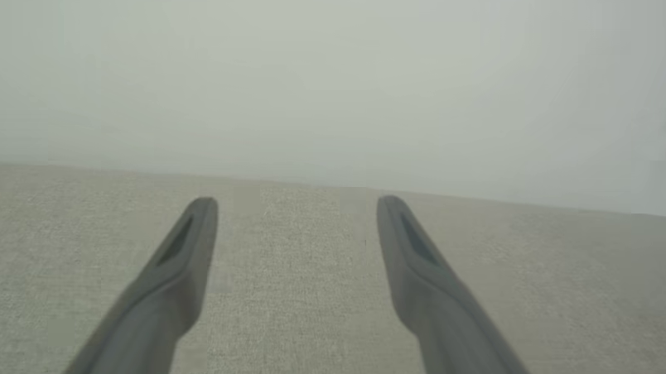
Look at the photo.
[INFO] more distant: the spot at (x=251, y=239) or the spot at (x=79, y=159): The spot at (x=79, y=159).
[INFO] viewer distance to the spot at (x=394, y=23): 0.543 metres.
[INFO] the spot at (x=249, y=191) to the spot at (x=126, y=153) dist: 0.264 metres.
